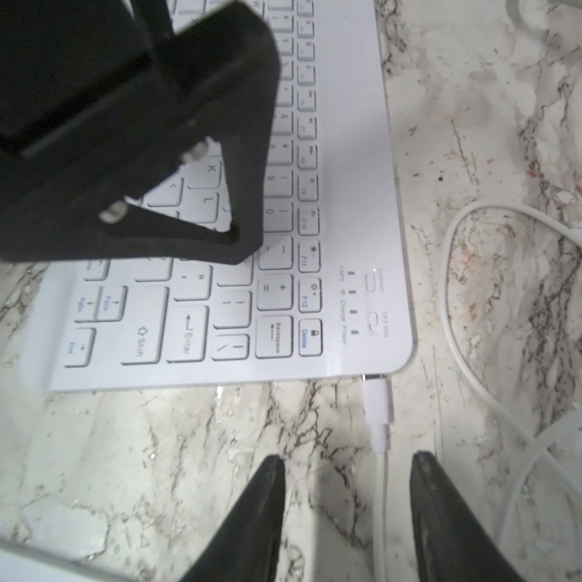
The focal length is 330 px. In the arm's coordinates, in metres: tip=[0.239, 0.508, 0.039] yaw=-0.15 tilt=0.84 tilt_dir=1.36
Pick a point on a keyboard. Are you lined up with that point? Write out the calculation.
Keyboard: at (300, 314)
Where the gripper would land if it went straight down: (335, 463)
Offset right in the image ≈ -0.016 m
Offset up in the image ≈ 0.053 m
Image right, in the arm's axes = (cos(yaw), sin(yaw)) = (cos(-0.15), sin(-0.15)) = (0.989, -0.149)
Image up, in the arm's axes = (-sin(yaw), cos(yaw)) = (0.149, 0.989)
Move = offset right × image right + offset up × image up = -0.016 × (0.989, -0.149) + 0.053 × (0.149, 0.989) = (-0.008, 0.055) m
New position = tip + move = (0.239, 0.508) + (-0.008, 0.055) = (0.231, 0.563) m
Distance to move = √((-0.008)² + 0.055²) = 0.056 m
Lined up (within 0.02 m)? 0.056 ≥ 0.02, so no
